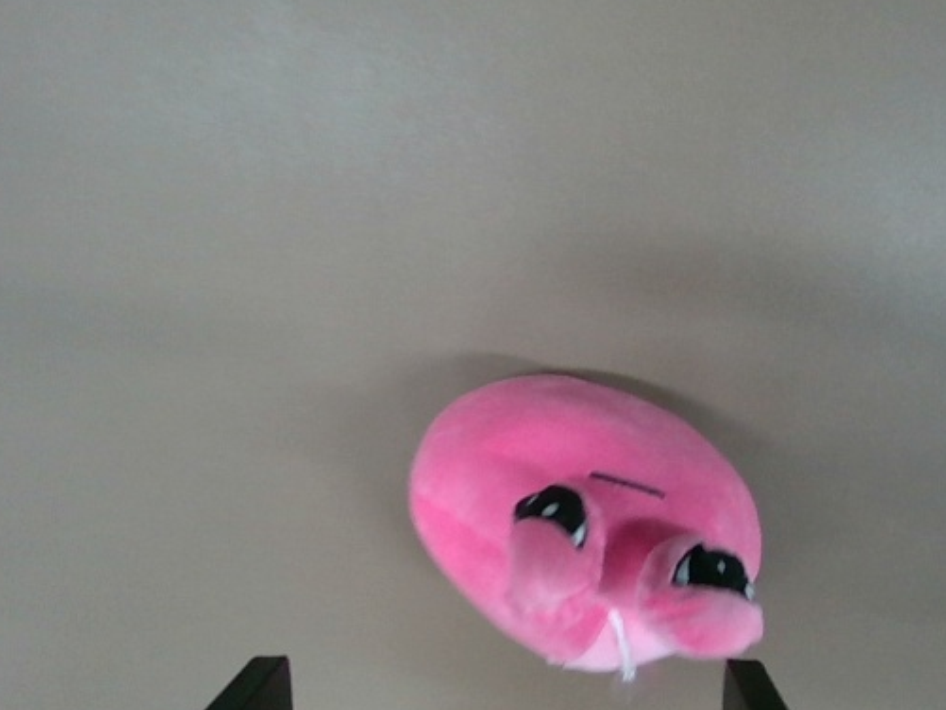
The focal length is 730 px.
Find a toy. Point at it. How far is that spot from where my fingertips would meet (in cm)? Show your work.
Where the fingertips would meet: pixel (507, 702), depth ~ 16.4 cm
Toy: pixel (584, 520), depth ~ 29.8 cm
Ahead = object depth - fingertip depth = 29.8 - 16.4 = 13.4 cm
Right of the fingertips ~ 2.3 cm
Down from the fingertips ~ -2.4 cm
Distance = sqrt(ahead**2 + right**2 + down**2) = sqrt(13.4**2 + 2.3**2 + (-2.4)**2) = 13.8 cm
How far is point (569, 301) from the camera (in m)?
0.434
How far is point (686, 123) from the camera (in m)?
0.402
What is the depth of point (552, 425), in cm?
34.9
